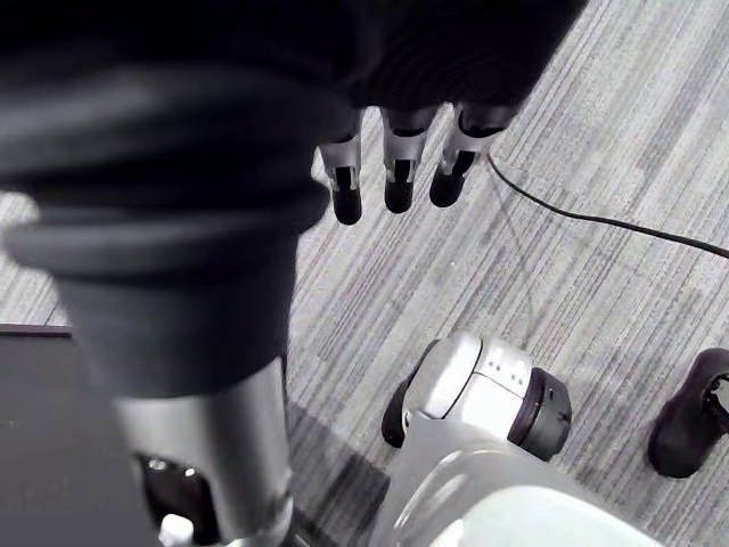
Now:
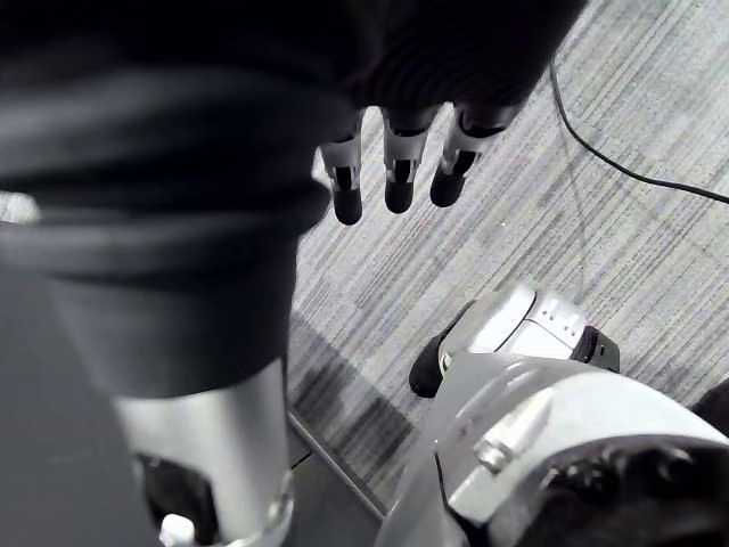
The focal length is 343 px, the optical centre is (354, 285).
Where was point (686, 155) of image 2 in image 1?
[604, 187]
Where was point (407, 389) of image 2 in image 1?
[380, 441]
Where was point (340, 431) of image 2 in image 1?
[315, 498]
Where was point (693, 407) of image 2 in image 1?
[653, 424]
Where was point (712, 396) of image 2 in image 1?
[669, 409]
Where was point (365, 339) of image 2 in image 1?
[332, 393]
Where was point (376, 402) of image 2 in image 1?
[351, 460]
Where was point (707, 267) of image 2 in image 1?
[642, 285]
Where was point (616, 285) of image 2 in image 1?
[564, 311]
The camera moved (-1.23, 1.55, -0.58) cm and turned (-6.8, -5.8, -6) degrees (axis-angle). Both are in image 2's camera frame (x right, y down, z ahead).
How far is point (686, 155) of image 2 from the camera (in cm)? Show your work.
Match in image 1: (604, 187)
Lens distortion: small
Without the rotation = (604, 187) rotated by (6.8, 5.8, 6) degrees = (686, 163)
Disparity in y = 163 − 155 = 8 px, too small to triangulate
Depth by eye ≈ 46.4 cm
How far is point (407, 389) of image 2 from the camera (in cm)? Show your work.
Match in image 1: (380, 441)
Lens distortion: small
Without the rotation = (380, 441) rotated by (6.8, 5.8, 6) degrees = (399, 399)
Disparity in y = 399 − 389 = 10 px
Pixels from centre = 399 − 285 = 114 px
Depth = (focal length × move down − pixels from centre × move ahead) ÷ disparity = (343 × 1.55 − 114 × (-0.58)) ÷ 10 = (531.65 − (-66.12)) ÷ 10 = 597.77 ÷ 10 = 59.8 cm
